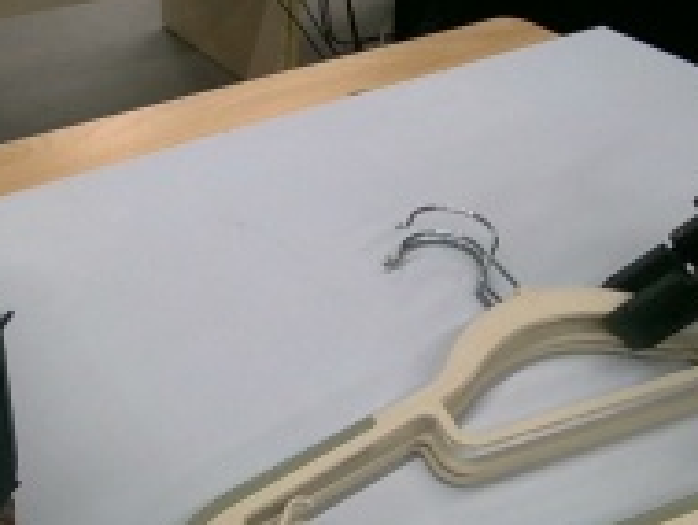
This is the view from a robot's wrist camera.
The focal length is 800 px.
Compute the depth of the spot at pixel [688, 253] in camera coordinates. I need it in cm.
Maybe 38.1 centimetres.

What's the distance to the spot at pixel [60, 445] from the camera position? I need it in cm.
30.9 centimetres from the camera.

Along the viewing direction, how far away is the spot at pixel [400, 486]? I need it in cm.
31.0 centimetres from the camera.

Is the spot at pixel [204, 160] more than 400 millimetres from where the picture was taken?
Yes.

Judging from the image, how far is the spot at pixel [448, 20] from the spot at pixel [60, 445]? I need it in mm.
About 1388 millimetres, straight-line.

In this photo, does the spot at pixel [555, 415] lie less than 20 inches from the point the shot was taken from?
Yes.

